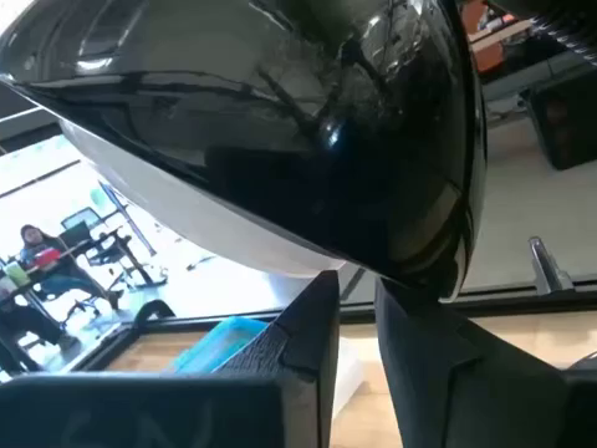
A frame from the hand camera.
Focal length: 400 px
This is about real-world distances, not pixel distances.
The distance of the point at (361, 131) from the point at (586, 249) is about 2.00 m.
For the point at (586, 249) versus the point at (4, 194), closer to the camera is the point at (586, 249).
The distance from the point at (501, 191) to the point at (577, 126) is 0.56 m.
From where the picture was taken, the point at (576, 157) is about 2.37 m away.
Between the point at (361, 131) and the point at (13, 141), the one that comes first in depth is the point at (361, 131).
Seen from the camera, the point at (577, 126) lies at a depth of 2.29 m.
